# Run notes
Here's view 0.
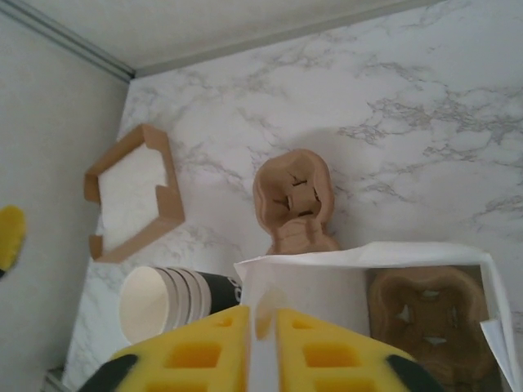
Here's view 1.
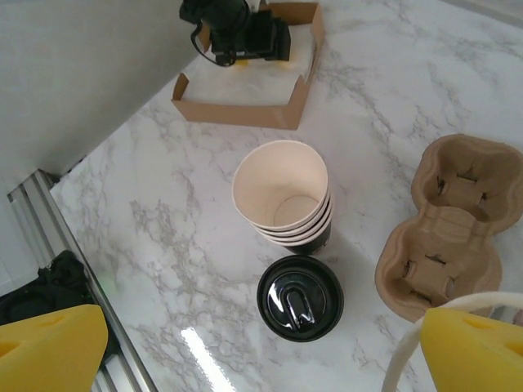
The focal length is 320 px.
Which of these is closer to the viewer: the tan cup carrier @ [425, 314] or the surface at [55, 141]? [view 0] The tan cup carrier @ [425, 314], by the look of it.
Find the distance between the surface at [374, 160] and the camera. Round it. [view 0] I'd say 41 cm.
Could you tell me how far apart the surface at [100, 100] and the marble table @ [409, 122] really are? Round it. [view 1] Around 55 cm.
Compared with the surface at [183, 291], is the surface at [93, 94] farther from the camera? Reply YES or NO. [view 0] YES
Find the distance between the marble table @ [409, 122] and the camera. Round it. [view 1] About 45 cm.
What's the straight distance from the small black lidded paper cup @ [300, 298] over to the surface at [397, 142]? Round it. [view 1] Around 26 cm, point to point.
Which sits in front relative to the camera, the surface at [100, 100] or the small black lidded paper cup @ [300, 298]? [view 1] The nearer one is the small black lidded paper cup @ [300, 298].
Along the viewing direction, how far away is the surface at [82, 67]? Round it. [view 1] Roughly 56 cm.
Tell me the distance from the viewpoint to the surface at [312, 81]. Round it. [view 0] Close to 49 cm.
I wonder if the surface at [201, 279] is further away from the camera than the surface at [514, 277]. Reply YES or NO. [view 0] YES
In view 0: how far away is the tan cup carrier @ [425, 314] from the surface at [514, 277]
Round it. I get 9 cm.
